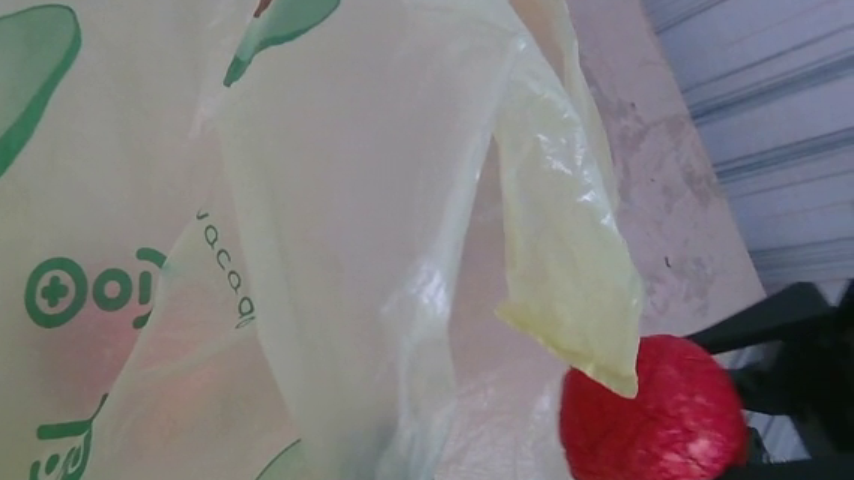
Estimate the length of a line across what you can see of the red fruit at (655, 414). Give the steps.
Physical span ≈ 6.2 cm
Edges: (563, 441), (735, 392)
Apparent span = √((735 - 563)² + (441 - 392)²) = 179 px
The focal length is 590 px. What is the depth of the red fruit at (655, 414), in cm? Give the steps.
Depth = focal length · physical span / apparent span = 590 · 6.2 / 179 = 20.4 cm
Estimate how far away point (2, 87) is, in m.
0.237
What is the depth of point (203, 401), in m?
0.271
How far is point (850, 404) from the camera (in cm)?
21.6
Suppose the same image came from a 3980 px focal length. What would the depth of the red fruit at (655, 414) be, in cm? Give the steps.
Depth = focal length · physical span / apparent span = 3980 · 6.2 / 179 = 137.9 cm
